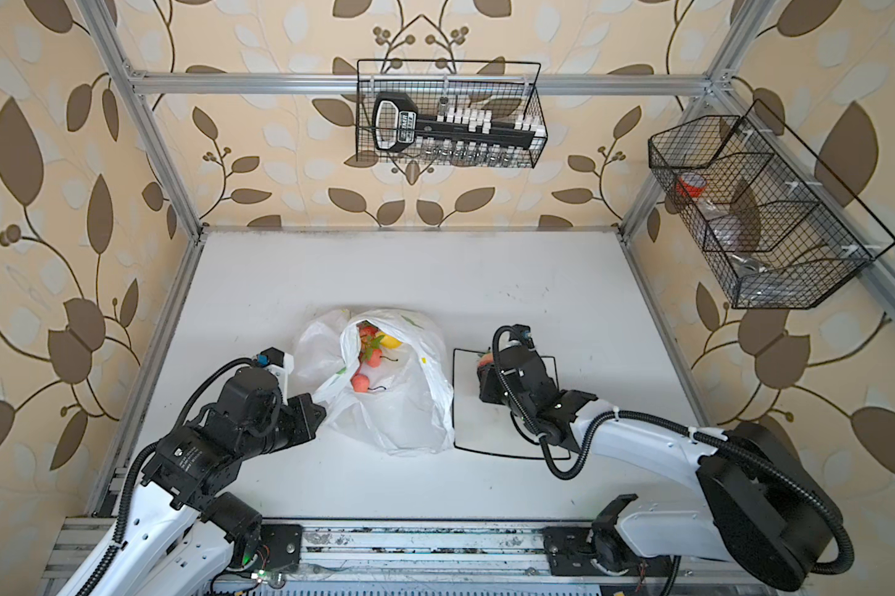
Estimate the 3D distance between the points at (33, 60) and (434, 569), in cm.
103.0
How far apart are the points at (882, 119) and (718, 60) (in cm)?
32.8
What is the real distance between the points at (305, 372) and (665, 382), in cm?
74.0
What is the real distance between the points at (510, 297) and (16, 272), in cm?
95.2
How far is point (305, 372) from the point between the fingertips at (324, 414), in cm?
10.7
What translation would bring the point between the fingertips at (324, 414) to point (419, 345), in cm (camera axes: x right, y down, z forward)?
15.7, -11.1, 1.5
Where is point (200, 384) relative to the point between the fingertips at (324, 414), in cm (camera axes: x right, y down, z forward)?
-18.3, -6.1, -5.0
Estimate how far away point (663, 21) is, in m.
0.850
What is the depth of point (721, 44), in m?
0.885
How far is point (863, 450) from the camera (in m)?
0.652
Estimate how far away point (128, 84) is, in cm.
93.4
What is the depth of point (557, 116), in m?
1.005
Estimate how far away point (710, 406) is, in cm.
96.2
